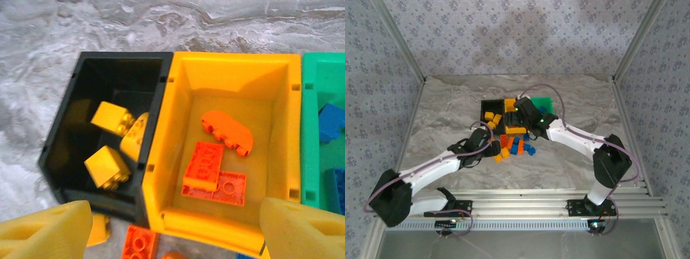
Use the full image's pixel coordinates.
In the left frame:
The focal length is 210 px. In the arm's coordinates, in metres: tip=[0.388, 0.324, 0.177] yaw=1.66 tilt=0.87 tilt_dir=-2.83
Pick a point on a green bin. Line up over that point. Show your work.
Green bin: pixel (308, 135)
Where the gripper would land: (207, 213)
Gap right in the picture ≈ 0.087 m
Gap up in the picture ≈ 0.052 m
Picture right, in the arm's axes = (cos(yaw), sin(yaw)) = (cos(1.66), sin(1.66)) = (-0.089, 0.996)
Picture up, in the arm's axes = (-sin(yaw), cos(yaw)) = (-0.996, -0.089)
Move = gap right * picture right + gap up * picture up = 0.087 * (-0.089, 0.996) + 0.052 * (-0.996, -0.089) = (-0.060, 0.082) m
Goal = tip + move = (0.388, 0.324) + (-0.060, 0.082) = (0.328, 0.406) m
Distance to move = sqrt((-0.060)^2 + 0.082^2) = 0.102 m
Already lined up (within 0.02 m)? 0.102 >= 0.02, so no
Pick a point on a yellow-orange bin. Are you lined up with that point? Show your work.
Yellow-orange bin: pixel (231, 56)
Where the gripper would land: (207, 213)
Gap right in the picture ≈ 0.040 m
Gap up in the picture ≈ 0.139 m
Picture right, in the arm's axes = (cos(yaw), sin(yaw)) = (cos(1.66), sin(1.66)) = (-0.089, 0.996)
Picture up, in the arm's axes = (-sin(yaw), cos(yaw)) = (-0.996, -0.089)
Move = gap right * picture right + gap up * picture up = 0.040 * (-0.089, 0.996) + 0.139 * (-0.996, -0.089) = (-0.142, 0.027) m
Goal = tip + move = (0.388, 0.324) + (-0.142, 0.027) = (0.246, 0.351) m
Distance to move = sqrt((-0.142)^2 + 0.027^2) = 0.145 m
Lined up (within 0.02 m)? 0.145 >= 0.02, so no
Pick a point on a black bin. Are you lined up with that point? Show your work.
Black bin: pixel (62, 124)
Where the gripper would land: (207, 213)
Gap right in the picture ≈ -0.147 m
Gap up in the picture ≈ 0.093 m
Picture right, in the arm's axes = (cos(yaw), sin(yaw)) = (cos(1.66), sin(1.66)) = (-0.089, 0.996)
Picture up, in the arm's axes = (-sin(yaw), cos(yaw)) = (-0.996, -0.089)
Move = gap right * picture right + gap up * picture up = -0.147 * (-0.089, 0.996) + 0.093 * (-0.996, -0.089) = (-0.080, -0.155) m
Goal = tip + move = (0.388, 0.324) + (-0.080, -0.155) = (0.308, 0.169) m
Distance to move = sqrt((-0.080)^2 + (-0.155)^2) = 0.174 m
Lined up (within 0.02 m)? 0.174 >= 0.02, so no
